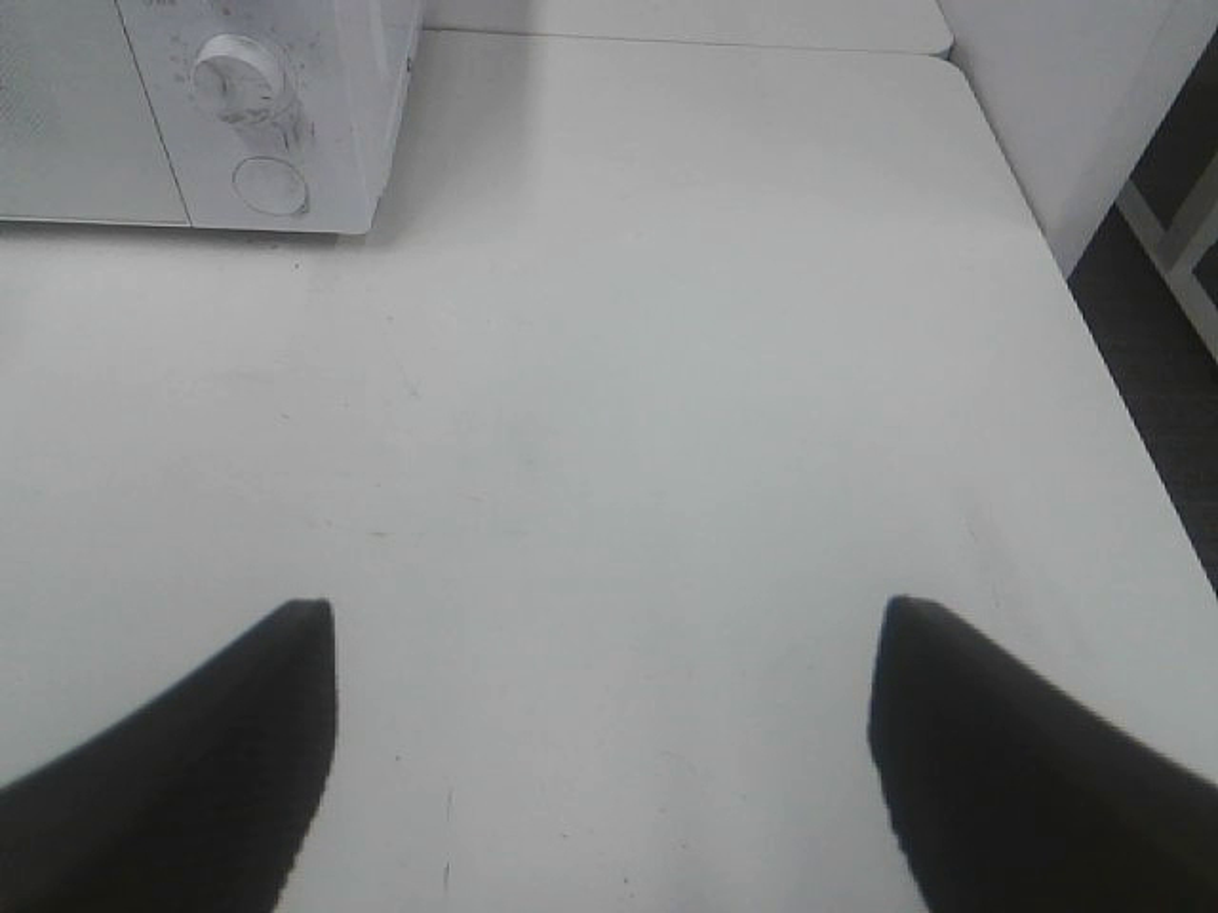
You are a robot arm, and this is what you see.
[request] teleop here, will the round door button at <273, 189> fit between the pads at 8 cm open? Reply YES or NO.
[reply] YES
